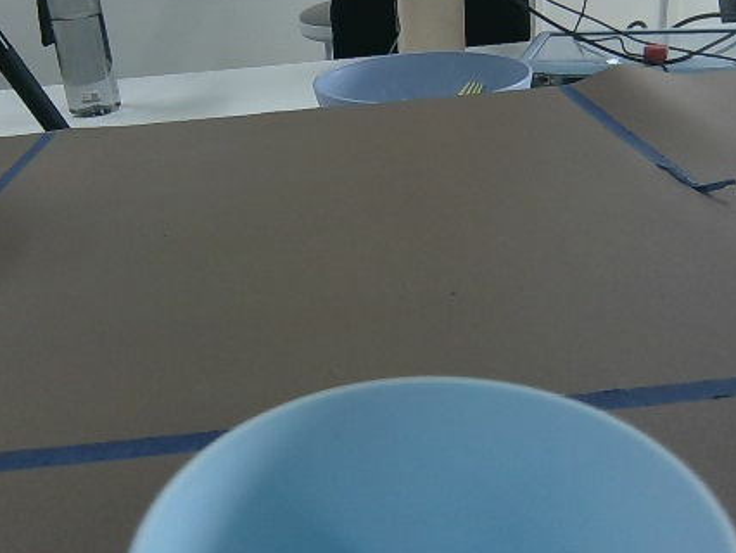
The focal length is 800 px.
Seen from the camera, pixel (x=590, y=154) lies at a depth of 0.482 meters.
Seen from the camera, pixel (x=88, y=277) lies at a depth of 0.381 meters.
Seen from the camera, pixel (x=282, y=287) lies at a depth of 0.359 meters.
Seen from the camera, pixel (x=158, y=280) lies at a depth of 0.374 meters.
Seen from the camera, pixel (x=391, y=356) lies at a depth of 0.303 meters.
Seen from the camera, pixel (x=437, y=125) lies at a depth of 0.557 meters.
